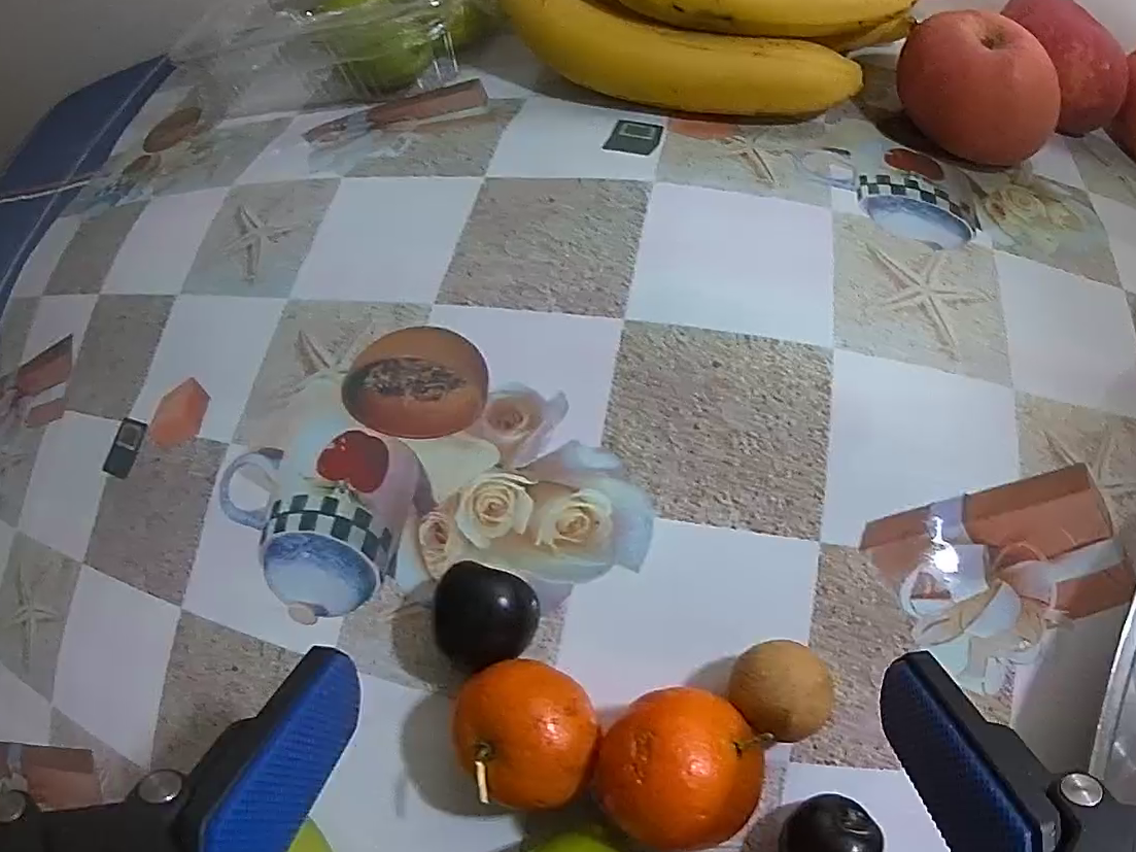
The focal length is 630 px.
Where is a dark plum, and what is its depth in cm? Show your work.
Location: (486, 612)
Endpoints: (430, 606), (534, 638)
Size in the image = sqrt((534 - 430)^2 + (638 - 606)^2) = 109 px
Real size ≈ 2.7 cm
Distance = focal length * real size / size in the image = 630 * 2.7 / 109 = 15.6 cm
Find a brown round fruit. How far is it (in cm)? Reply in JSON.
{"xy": [782, 689], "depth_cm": 13.6}
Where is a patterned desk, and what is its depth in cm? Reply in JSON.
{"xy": [704, 402], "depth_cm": 18.6}
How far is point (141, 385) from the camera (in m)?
0.212
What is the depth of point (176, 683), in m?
0.168
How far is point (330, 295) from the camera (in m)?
0.214
